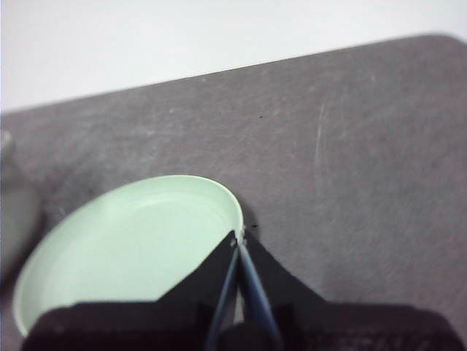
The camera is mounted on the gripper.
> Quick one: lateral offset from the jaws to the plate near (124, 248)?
The lateral move that lines the hand up with the plate near (124, 248) is 11.1 centimeters to the left.
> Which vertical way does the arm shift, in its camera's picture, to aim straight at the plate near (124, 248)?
To aim directly at the plate near (124, 248), the end effector must shift, in its own camera frame, down.
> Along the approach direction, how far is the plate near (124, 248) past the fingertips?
The remaining forward travel before the fingers are even with the plate near (124, 248) is 15.7 centimeters.
